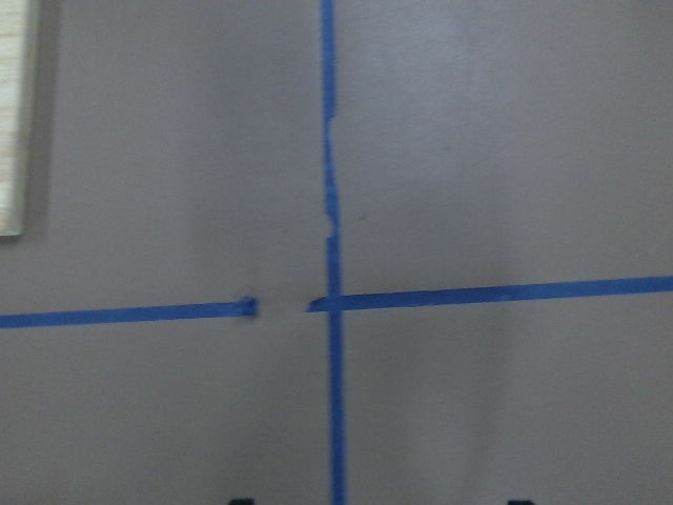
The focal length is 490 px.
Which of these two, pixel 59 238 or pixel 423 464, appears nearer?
pixel 423 464

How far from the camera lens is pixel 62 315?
0.35m

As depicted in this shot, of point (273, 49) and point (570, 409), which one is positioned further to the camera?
point (273, 49)

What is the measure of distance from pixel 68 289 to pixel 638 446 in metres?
0.40

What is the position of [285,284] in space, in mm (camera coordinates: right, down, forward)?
(-36, 23, 336)

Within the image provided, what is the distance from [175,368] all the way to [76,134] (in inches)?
7.52

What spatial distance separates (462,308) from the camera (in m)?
0.32

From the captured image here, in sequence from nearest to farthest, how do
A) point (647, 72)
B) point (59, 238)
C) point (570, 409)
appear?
point (570, 409), point (647, 72), point (59, 238)

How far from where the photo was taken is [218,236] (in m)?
0.34

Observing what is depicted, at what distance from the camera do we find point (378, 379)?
32.3 cm

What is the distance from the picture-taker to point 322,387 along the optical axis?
1.068 ft

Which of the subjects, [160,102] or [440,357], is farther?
[160,102]

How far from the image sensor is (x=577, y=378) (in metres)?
0.31

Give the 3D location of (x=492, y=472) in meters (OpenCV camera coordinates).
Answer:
(0.099, 0.141, 0.309)

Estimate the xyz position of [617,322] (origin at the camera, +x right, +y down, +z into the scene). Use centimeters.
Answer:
(18.1, 4.6, 31.3)

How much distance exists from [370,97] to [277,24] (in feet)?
0.30

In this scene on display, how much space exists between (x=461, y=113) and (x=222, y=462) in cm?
28.9

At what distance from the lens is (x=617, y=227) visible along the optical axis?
32.0 centimetres

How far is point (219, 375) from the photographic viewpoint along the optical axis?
0.33m

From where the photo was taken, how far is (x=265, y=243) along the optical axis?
341 millimetres

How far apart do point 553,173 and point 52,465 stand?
0.40 metres

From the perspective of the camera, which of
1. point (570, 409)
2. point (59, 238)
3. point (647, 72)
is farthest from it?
point (59, 238)

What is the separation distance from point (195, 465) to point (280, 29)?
31.4cm
